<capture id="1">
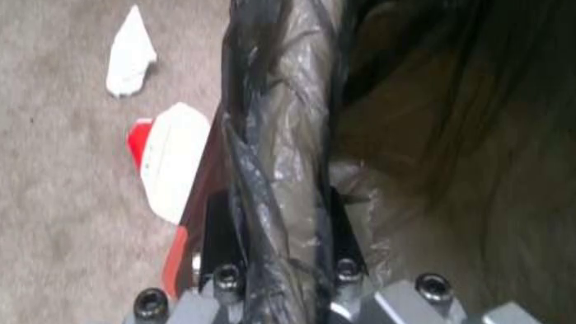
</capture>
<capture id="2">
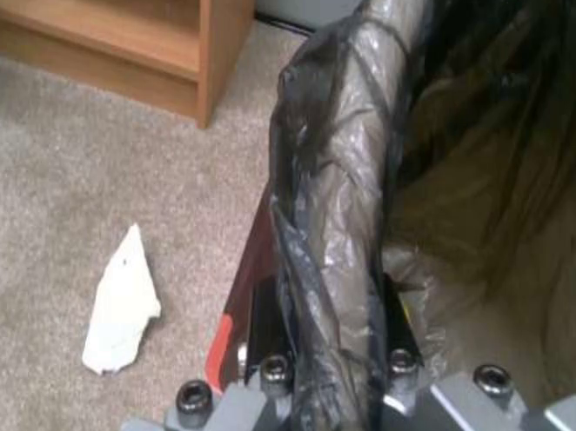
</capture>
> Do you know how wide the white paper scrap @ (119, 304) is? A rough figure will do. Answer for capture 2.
7cm
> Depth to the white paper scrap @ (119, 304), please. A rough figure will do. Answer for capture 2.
44cm
